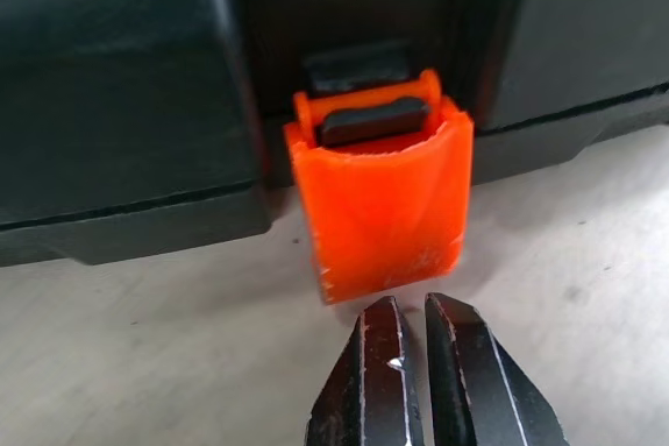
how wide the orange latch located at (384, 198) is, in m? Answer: Looks like 0.029 m.
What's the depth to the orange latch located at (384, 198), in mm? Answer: About 78 mm from the camera.
